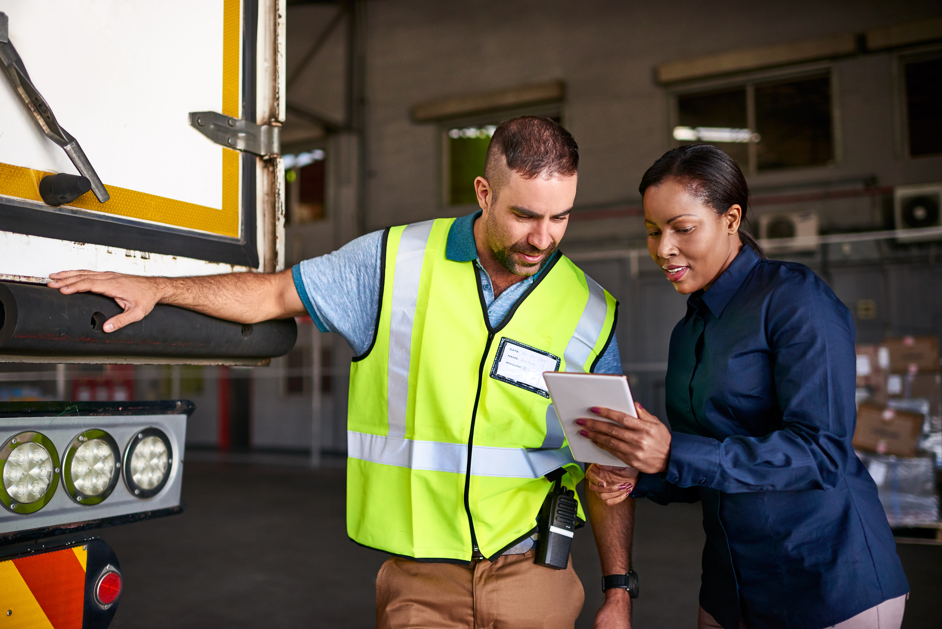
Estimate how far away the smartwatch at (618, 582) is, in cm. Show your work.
Endpoints: (601, 584), (639, 584)
Actual span ~ 6.7 cm
Apparent span = 639 - 601 = 38 px
Focal length ~ 920 px
Distance = focal length * actual span / apparent span = 920 * 6.7 / 38 = 162.2 cm
